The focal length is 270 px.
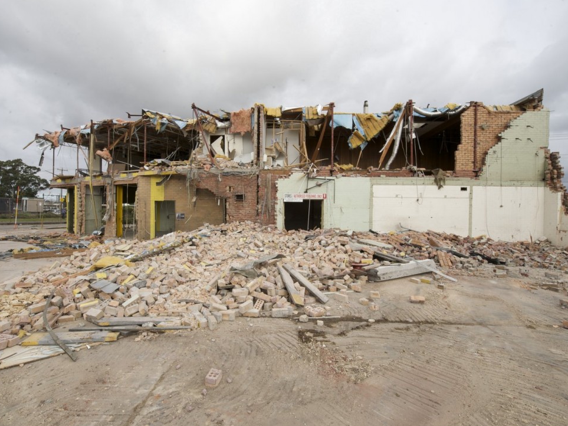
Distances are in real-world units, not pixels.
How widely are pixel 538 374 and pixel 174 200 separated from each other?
14.3 metres

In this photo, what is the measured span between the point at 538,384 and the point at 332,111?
39.1 feet

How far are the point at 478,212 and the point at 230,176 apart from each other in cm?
1167

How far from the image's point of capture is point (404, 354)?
383 cm

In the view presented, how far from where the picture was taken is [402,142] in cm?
1558

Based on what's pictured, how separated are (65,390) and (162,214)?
51.8ft

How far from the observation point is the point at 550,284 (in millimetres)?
7238

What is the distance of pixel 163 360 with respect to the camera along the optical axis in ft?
11.4

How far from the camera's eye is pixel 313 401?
9.29ft

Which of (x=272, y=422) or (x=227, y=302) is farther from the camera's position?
(x=227, y=302)

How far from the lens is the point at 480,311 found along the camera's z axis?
215 inches

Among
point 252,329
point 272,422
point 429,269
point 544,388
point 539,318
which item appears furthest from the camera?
point 429,269

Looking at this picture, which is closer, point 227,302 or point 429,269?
point 227,302

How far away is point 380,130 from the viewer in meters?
14.4

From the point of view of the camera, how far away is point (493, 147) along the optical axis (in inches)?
517

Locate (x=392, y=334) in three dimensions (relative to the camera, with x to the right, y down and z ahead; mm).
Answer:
(1721, 1942, 4471)

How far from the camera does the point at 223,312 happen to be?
15.7 feet

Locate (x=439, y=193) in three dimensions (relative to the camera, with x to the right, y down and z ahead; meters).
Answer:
(7.17, -0.92, 13.10)

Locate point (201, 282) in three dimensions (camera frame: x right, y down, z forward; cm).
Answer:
(-191, 158, 612)

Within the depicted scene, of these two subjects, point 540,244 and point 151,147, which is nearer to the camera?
point 540,244

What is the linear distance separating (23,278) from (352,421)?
26.4 ft

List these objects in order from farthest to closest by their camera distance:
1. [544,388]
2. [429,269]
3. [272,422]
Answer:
[429,269] → [544,388] → [272,422]

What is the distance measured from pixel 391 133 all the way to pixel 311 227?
244 inches
